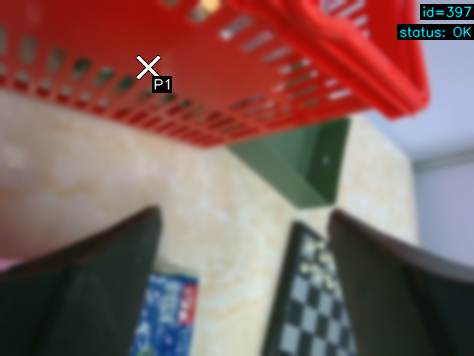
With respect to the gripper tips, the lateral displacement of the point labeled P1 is 6.2 centimetres left.
